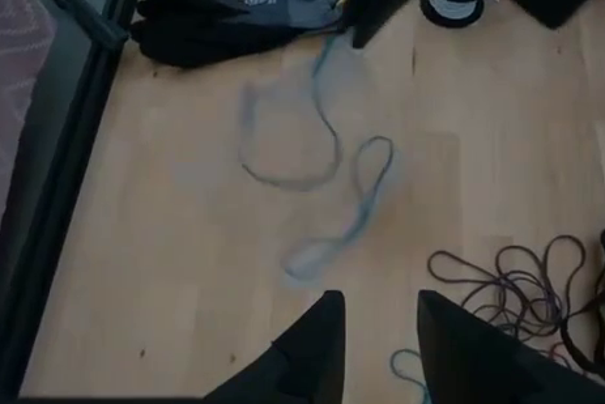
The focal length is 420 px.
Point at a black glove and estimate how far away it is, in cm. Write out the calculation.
Pixel: (190, 34)
Edge pixels: (131, 31), (305, 31)
Apparent size = 305 − 131 = 174 px
Physical size ≈ 17.5 cm
Depth = focal length × physical size ÷ apparent size = 420 × 17.5 ÷ 174 = 42.2 cm
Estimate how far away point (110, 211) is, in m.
0.372
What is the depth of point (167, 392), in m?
0.320
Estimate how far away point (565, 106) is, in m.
0.402
